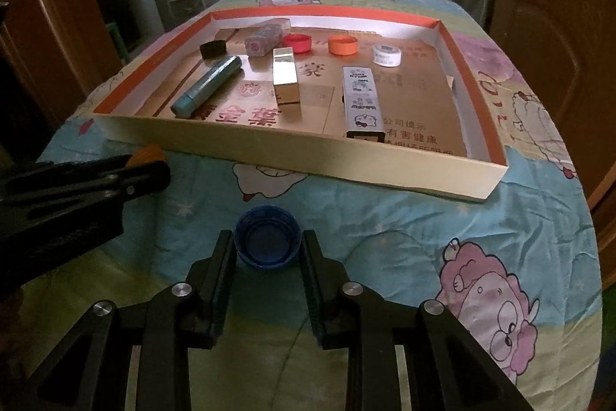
If this were one lens of a stereo pair, which would show the larger disparity between left and right images: the blue cap @ 266,234 or the teal tube @ 220,73?
A: the blue cap B: the teal tube
A
Suppose the blue cap @ 266,234 and the teal tube @ 220,73 were shifted, keeping their distances from the camera, so it looked straight through both. Which would be at the back, the teal tube @ 220,73 or the blue cap @ 266,234?
A: the teal tube B: the blue cap
A
